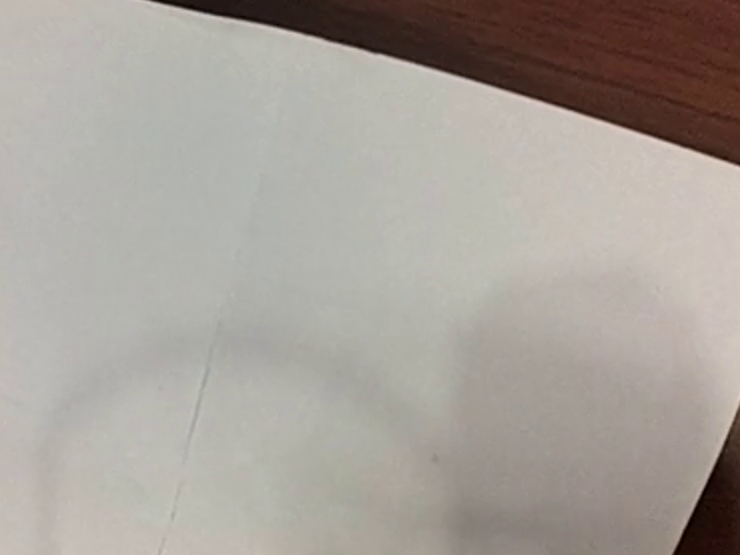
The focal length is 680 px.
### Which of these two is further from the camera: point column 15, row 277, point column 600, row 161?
Point column 15, row 277.

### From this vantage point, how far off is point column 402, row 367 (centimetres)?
11.2 cm.

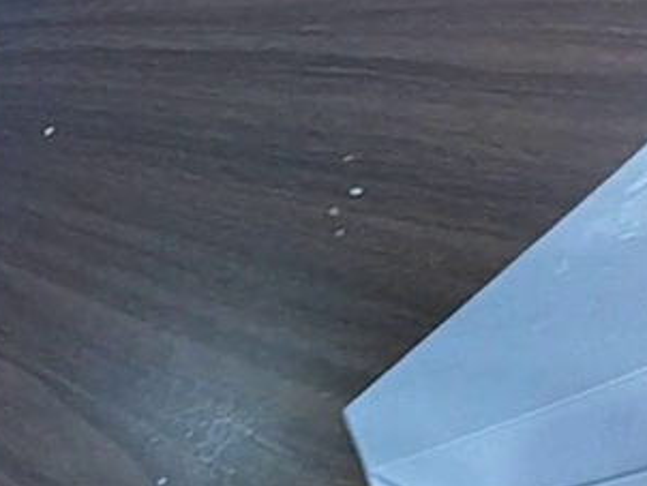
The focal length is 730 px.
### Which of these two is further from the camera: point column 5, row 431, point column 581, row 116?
Point column 5, row 431.

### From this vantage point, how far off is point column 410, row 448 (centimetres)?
16.9 cm.

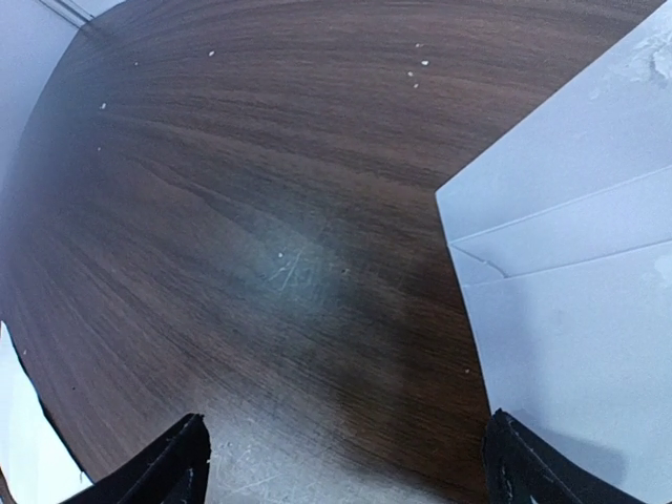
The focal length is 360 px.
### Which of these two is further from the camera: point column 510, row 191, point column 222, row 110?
Point column 222, row 110.

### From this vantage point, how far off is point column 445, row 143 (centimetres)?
12.3 cm.

